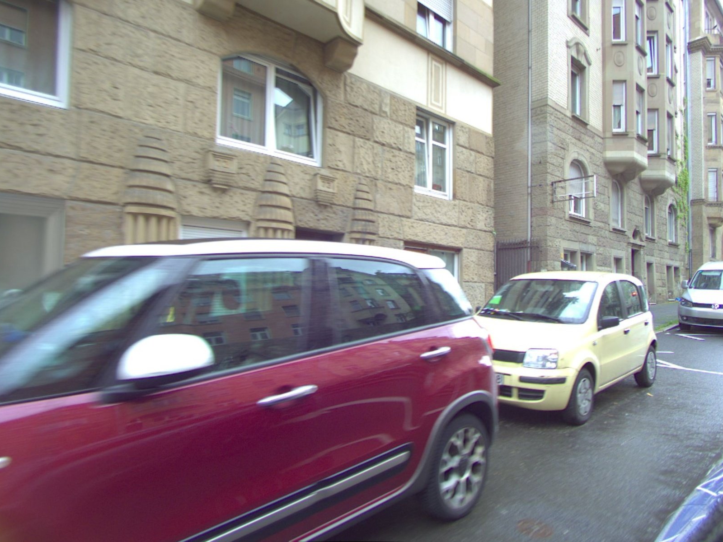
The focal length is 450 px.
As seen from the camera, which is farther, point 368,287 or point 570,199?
point 570,199

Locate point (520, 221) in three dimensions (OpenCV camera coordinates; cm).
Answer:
(496, -150, 1412)

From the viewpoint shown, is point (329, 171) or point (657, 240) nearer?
point (329, 171)

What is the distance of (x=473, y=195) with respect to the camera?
1080 centimetres

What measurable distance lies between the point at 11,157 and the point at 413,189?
6.72 meters

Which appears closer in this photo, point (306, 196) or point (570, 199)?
point (306, 196)

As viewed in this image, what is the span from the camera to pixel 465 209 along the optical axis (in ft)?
34.7

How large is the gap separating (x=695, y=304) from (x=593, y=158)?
235 inches

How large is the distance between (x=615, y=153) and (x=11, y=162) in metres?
17.6

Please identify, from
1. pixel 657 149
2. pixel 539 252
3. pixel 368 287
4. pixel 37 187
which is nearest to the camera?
pixel 368 287

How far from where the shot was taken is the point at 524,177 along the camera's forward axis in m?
14.1

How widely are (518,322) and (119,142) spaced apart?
529 cm

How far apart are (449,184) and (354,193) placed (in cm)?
312

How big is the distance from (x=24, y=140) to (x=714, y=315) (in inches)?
553

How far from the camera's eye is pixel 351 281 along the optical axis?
239 centimetres

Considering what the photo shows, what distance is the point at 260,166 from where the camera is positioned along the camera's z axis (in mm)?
6977

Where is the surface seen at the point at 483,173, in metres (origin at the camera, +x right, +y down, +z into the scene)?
(3.01, -2.32, 11.12)

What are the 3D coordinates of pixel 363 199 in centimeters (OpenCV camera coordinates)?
(2, -128, 829)

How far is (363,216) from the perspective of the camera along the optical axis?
27.0ft

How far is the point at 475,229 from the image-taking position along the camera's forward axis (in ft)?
35.5

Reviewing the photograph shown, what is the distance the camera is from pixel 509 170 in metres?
14.5

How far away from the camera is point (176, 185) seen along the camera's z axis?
610 centimetres

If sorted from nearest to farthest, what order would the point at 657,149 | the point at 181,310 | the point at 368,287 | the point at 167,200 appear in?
1. the point at 368,287
2. the point at 181,310
3. the point at 167,200
4. the point at 657,149
